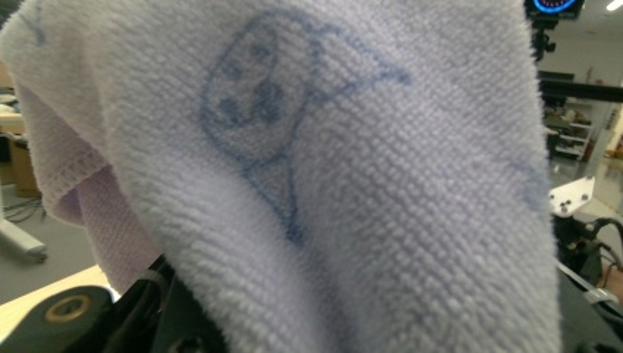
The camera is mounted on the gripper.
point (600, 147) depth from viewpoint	8 ft
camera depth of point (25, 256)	5 ft
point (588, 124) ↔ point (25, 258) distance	12 ft
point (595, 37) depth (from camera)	8 ft
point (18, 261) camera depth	4 ft
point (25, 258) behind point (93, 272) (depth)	3 ft
